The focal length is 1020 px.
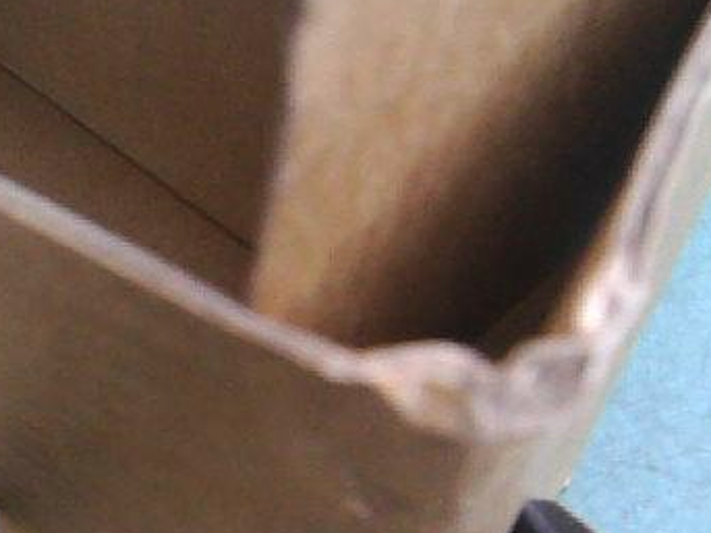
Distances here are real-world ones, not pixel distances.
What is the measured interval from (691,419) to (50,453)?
7.36 inches

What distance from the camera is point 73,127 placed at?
0.913 ft

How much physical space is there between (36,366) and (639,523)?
0.602ft

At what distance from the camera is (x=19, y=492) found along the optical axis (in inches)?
4.52

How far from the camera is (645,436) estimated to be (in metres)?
0.25

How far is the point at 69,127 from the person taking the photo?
10.96 inches

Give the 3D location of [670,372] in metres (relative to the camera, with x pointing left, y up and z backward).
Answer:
(-0.075, -0.026, -0.258)

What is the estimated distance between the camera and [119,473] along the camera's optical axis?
9.5 centimetres

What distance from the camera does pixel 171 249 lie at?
259 mm

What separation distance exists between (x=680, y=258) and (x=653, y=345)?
0.03m

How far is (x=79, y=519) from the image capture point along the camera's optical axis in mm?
110

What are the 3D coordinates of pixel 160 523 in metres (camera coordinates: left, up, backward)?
(0.019, -0.025, -0.098)

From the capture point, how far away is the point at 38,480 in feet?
0.35

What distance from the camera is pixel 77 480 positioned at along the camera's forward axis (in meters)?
0.10

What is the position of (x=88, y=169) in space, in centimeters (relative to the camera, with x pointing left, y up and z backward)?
(7.2, 2.7, -27.3)
